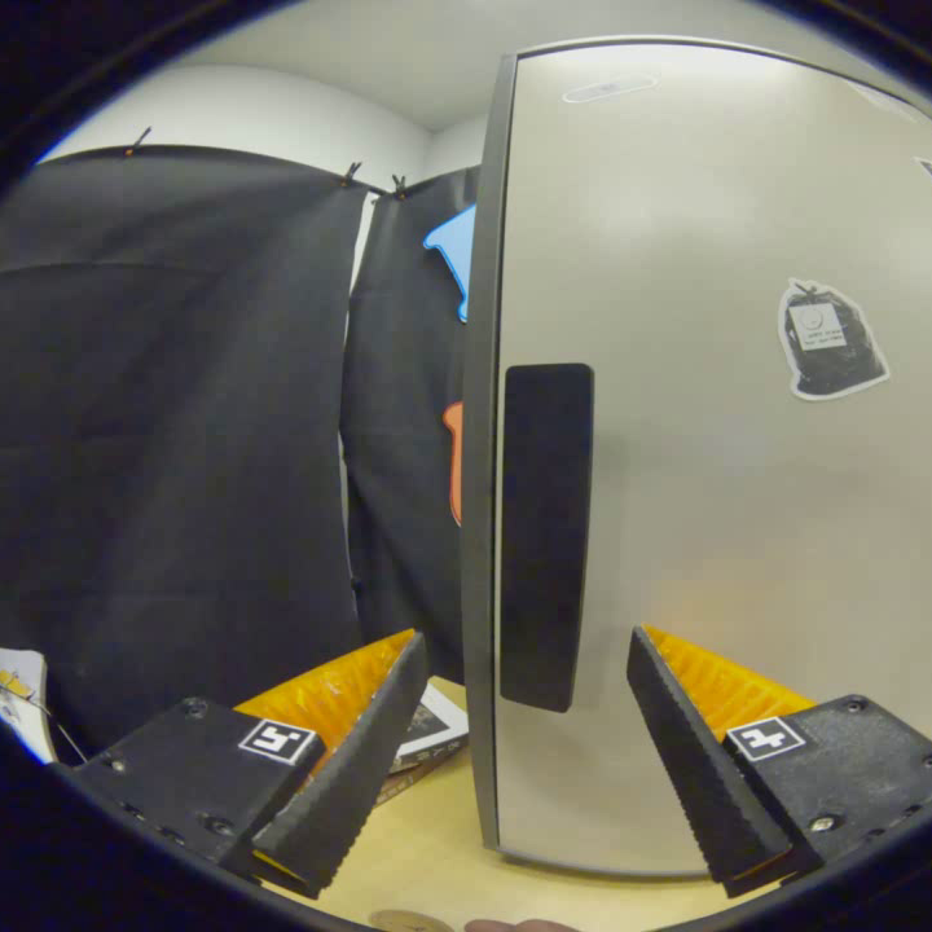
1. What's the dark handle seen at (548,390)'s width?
around 28mm
